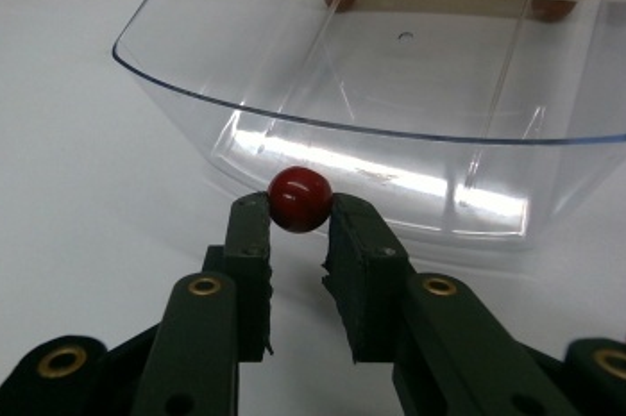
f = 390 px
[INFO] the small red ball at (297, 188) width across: 0.015m
